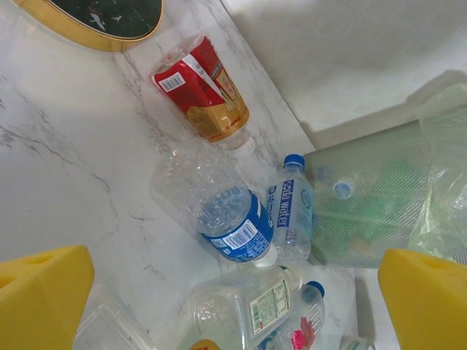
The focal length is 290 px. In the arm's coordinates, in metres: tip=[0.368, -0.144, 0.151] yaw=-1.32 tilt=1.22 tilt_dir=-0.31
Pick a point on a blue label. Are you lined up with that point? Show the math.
Blue label: pixel (252, 239)
Going straight down, the gripper lands at: (42, 272)
Error right in the image ≈ 0.145 m
Error up in the image ≈ 0.038 m
Image right, in the arm's axes = (cos(yaw), sin(yaw)) = (cos(-1.32), sin(-1.32)) = (0.248, -0.969)
Image up, in the arm's axes = (-sin(yaw), cos(yaw)) = (0.969, 0.248)
Move = error right × image right + error up × image up = 0.145 × (0.248, -0.969) + 0.038 × (0.969, 0.248) = (0.073, -0.131) m
Goal = tip + move = (0.368, -0.144) + (0.073, -0.131) = (0.441, -0.275) m
Distance to move = √(0.073² + (-0.131)²) = 0.150 m
Lined up (within 0.02 m)? 0.150 ≥ 0.02, so no
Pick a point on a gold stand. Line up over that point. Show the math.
Gold stand: pixel (95, 17)
Going straight down, the gripper lands at: (42, 272)
Error right in the image ≈ -0.019 m (measured parallel to the ground, though from here the point appears right of the landing spot)
Error up in the image ≈ 0.179 m
Image right, in the arm's axes = (cos(yaw), sin(yaw)) = (cos(-1.32), sin(-1.32)) = (0.248, -0.969)
Image up, in the arm's axes = (-sin(yaw), cos(yaw)) = (0.969, 0.248)
Move = error right × image right + error up × image up = -0.019 × (0.248, -0.969) + 0.179 × (0.969, 0.248) = (0.169, 0.063) m
Goal = tip + move = (0.368, -0.144) + (0.169, 0.063) = (0.537, -0.081) m
Distance to move = √(0.169² + 0.063²) = 0.180 m
Already lined up (within 0.02 m)? 0.180 ≥ 0.02, so no
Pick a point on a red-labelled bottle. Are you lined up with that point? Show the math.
Red-labelled bottle: pixel (201, 90)
Going straight down, the gripper lands at: (42, 272)
Error right in the image ≈ 0.072 m
Error up in the image ≈ 0.161 m
Image right, in the arm's axes = (cos(yaw), sin(yaw)) = (cos(-1.32), sin(-1.32)) = (0.248, -0.969)
Image up, in the arm's axes = (-sin(yaw), cos(yaw)) = (0.969, 0.248)
Move = error right × image right + error up × image up = 0.072 × (0.248, -0.969) + 0.161 × (0.969, 0.248) = (0.174, -0.030) m
Goal = tip + move = (0.368, -0.144) + (0.174, -0.030) = (0.542, -0.174) m
Distance to move = √(0.174² + (-0.030)²) = 0.177 m
Lined up (within 0.02 m)? 0.177 ≥ 0.02, so no
